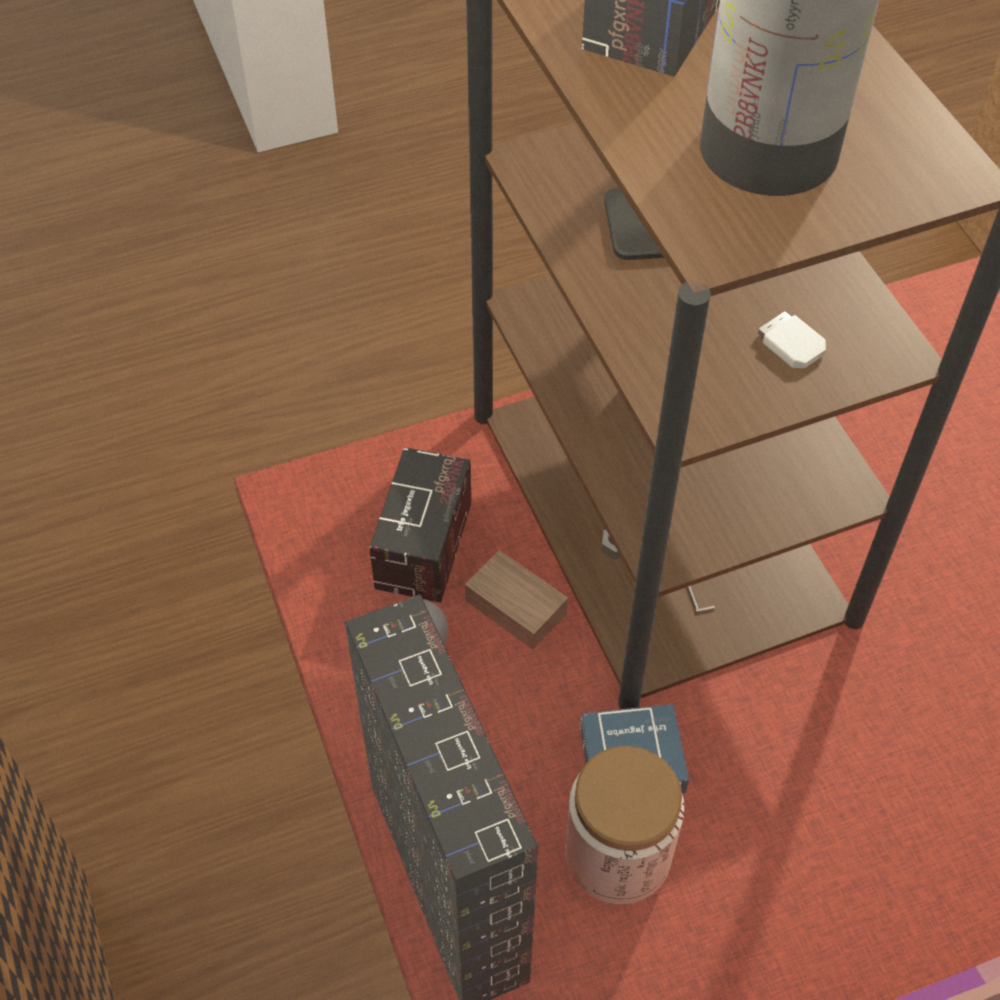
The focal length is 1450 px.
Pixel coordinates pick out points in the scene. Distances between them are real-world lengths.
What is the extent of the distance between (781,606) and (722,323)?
35.2 cm

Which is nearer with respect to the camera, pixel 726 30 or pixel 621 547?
pixel 726 30

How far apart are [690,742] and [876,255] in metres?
1.646

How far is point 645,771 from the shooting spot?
109.8cm

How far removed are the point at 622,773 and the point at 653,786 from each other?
0.082ft

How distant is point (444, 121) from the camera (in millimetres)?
2871

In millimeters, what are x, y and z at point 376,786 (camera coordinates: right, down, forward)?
(-100, 231, 1175)

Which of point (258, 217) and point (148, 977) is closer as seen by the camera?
point (148, 977)

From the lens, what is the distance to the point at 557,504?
4.525 feet

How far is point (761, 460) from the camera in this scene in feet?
3.934

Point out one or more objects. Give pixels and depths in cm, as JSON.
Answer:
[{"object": "jar", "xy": [623, 824], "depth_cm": 107.4}]

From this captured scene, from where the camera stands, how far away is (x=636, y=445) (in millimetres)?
1208

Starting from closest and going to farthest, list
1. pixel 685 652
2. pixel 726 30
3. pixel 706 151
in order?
pixel 726 30, pixel 706 151, pixel 685 652

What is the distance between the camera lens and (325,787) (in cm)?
205.2

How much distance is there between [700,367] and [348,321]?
5.239 feet

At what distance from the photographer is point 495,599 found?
129.4cm

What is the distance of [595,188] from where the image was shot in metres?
1.142

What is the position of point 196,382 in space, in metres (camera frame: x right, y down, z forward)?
(-0.518, -0.200, 2.482)
